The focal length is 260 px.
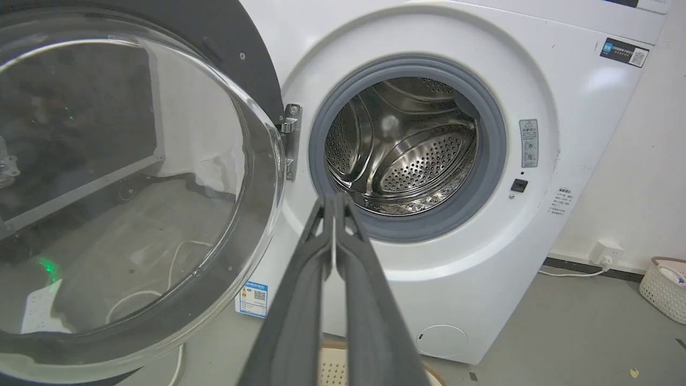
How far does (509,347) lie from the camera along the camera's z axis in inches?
27.48

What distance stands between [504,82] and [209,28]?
0.40 meters

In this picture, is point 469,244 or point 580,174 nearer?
point 580,174

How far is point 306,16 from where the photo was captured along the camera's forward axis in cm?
37.9

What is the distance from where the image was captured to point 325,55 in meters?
0.41

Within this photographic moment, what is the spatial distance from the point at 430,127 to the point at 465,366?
631 mm

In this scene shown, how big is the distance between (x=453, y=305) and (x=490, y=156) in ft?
1.03

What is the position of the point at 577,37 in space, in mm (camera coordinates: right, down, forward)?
(325, -206, 340)

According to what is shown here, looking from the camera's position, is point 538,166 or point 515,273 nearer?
point 538,166

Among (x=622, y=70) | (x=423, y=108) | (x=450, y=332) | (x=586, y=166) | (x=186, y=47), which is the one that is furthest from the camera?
(x=423, y=108)

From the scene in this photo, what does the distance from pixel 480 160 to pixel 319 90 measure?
0.30 meters

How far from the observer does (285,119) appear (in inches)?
17.51

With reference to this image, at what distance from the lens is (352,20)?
1.228 feet

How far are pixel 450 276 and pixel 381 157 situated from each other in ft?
1.40

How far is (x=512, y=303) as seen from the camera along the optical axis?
0.52 metres

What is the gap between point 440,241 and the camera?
0.51 m

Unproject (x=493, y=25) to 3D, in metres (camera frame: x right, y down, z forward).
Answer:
(0.209, -0.222, 0.350)

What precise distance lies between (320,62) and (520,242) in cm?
46.5

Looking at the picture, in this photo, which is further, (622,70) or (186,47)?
(622,70)

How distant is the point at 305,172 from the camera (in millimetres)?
489

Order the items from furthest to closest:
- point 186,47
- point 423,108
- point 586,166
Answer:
1. point 423,108
2. point 586,166
3. point 186,47

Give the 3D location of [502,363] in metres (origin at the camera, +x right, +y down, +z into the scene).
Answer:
(0.415, 0.453, 0.650)

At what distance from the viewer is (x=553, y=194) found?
42.2 centimetres
